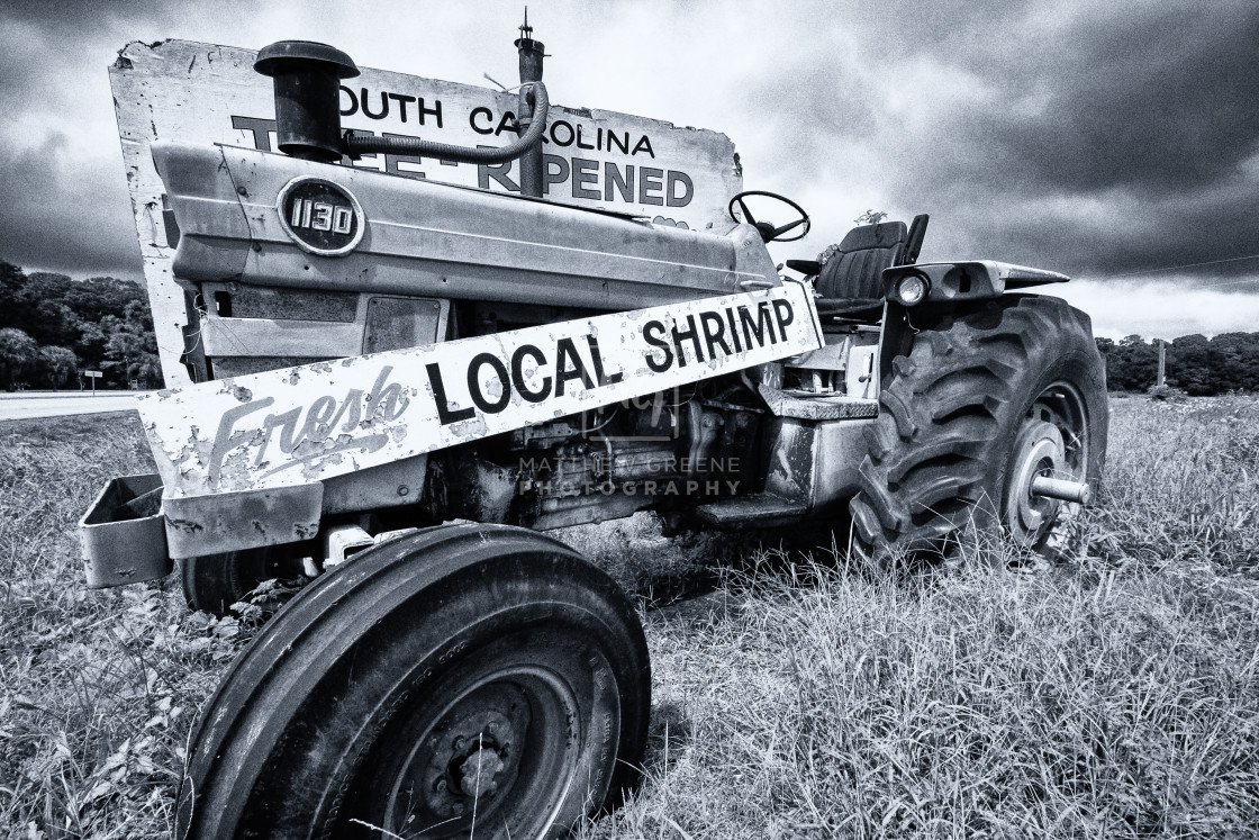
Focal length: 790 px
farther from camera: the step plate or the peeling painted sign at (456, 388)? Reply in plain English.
I think the step plate.
